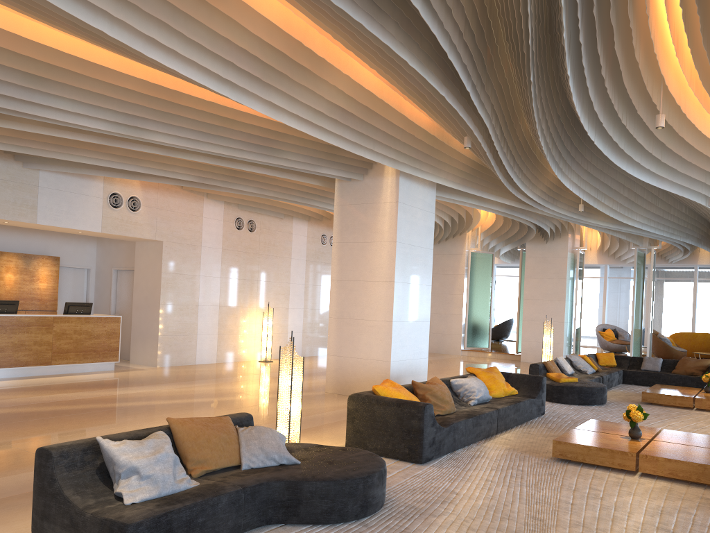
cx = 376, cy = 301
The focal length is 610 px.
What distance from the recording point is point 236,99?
625 centimetres

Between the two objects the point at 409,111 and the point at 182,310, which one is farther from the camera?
the point at 182,310

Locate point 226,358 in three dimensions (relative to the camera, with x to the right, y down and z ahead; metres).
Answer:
(-3.48, 1.31, 14.26)

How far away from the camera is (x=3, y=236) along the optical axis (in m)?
12.5

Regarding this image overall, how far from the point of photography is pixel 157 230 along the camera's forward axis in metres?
12.5

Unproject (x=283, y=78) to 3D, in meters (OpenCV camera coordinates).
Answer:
(-0.96, -2.31, 6.35)

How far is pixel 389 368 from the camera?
9615 millimetres

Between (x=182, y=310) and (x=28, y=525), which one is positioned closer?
(x=28, y=525)

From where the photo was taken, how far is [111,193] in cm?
1162

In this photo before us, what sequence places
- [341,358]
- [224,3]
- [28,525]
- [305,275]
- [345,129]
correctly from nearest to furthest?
[28,525], [224,3], [345,129], [341,358], [305,275]

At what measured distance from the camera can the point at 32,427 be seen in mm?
6647

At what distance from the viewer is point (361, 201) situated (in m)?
9.99

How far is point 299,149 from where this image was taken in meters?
9.03

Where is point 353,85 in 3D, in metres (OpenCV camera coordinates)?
(-0.25, -2.46, 6.96)

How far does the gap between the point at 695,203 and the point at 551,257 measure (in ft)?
19.7

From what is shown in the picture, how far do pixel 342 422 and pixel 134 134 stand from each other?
4516mm

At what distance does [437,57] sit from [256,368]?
9.23 metres

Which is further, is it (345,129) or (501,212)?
(501,212)

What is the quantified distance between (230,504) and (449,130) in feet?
19.2

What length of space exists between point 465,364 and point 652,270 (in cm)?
571

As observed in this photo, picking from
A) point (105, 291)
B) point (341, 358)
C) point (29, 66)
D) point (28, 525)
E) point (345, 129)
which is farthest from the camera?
point (105, 291)

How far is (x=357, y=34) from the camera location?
16.3ft

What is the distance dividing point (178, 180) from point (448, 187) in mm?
4881
